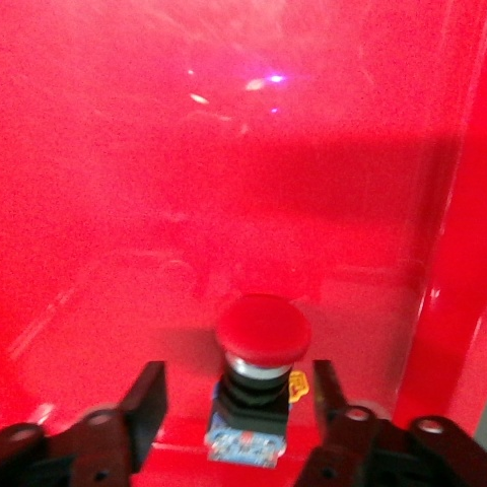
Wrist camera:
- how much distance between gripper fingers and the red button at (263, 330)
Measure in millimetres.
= 30
